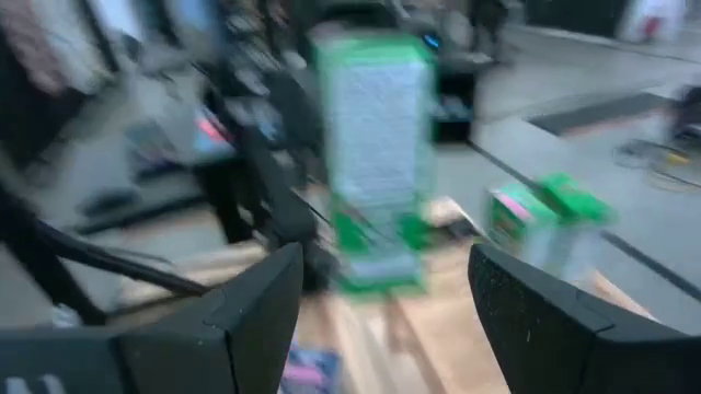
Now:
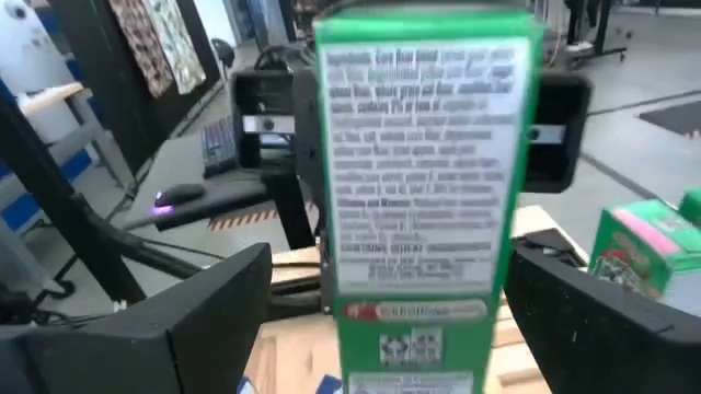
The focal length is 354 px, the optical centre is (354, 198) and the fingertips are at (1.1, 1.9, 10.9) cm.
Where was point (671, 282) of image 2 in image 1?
[529, 238]
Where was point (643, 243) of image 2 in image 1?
[513, 215]
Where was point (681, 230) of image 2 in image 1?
[535, 205]
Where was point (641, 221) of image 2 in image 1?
[513, 201]
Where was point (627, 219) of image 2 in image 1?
[504, 201]
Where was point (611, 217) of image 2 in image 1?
[495, 199]
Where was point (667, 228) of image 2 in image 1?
[527, 204]
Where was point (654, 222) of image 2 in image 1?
[520, 202]
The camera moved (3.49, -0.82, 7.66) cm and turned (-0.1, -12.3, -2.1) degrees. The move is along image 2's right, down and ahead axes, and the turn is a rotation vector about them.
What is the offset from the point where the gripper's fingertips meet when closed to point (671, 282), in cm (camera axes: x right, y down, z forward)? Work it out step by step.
Match in image 1: (529, 238)
Lens distortion: small, but the point shifts too little to triangulate reliably
Estimated depth ≈ 23.1 cm
Right of the camera ≈ 21.0 cm
Down from the camera ≈ 5.6 cm
Offset = (right, down, depth) − fingertips = (21.0, 5.6, 23.1) − (1.1, 1.9, 10.9) = (19.9, 3.7, 12.2) cm
If I closed now, would that point be between the fingertips? no
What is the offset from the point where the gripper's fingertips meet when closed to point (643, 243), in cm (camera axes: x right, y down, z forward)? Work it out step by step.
Match in image 1: (513, 215)
Lens distortion: small, but the point shifts too little to triangulate reliably
Estimated depth ≈ 24.7 cm
Right of the camera ≈ 20.4 cm
Down from the camera ≈ 3.2 cm
Offset = (right, down, depth) − fingertips = (20.4, 3.2, 24.7) − (1.1, 1.9, 10.9) = (19.3, 1.3, 13.8) cm
If I closed now, would that point be between the fingertips? no
